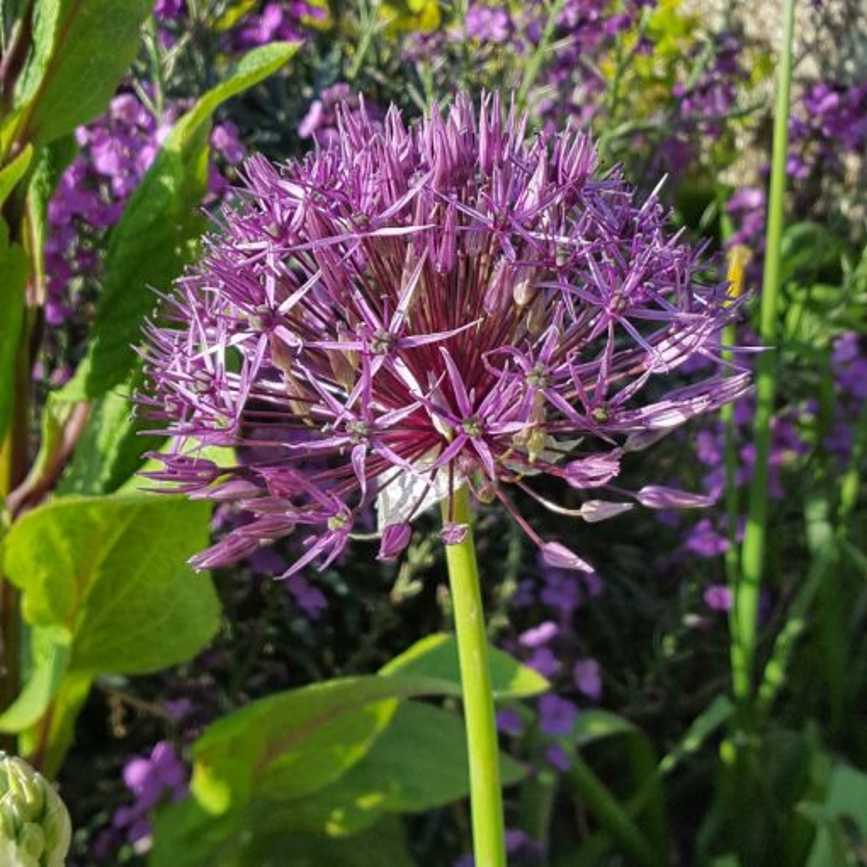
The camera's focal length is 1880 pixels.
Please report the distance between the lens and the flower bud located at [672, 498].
It's about 0.366 m away.

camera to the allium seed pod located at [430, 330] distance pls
Maybe 0.385 m.

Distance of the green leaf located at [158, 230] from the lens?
It's roughly 0.491 m from the lens.

